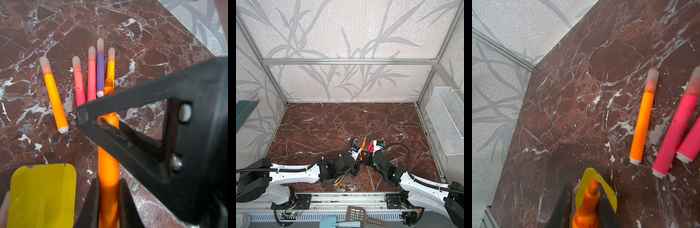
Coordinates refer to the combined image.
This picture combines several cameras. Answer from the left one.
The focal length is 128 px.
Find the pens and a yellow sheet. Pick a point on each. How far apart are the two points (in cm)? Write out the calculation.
Pens: pixel (54, 99), depth: about 20.4 cm
Yellow sheet: pixel (42, 197), depth: about 15.4 cm
Gap across the image: about 11.6 cm
Depth gap = 20.4 - 15.4 = 5.0 cm
Distance = sqrt(gap across the image^2 + depth gap^2) = sqrt(11.6^2 + 5.0^2) = 12.6 cm
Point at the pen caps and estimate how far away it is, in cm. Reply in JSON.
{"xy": [45, 65], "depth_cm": 22.3}
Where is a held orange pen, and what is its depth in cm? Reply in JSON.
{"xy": [109, 167], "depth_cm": 8.1}
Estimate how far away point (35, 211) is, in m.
0.15
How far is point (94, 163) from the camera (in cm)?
19.4
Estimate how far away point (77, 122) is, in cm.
8.7
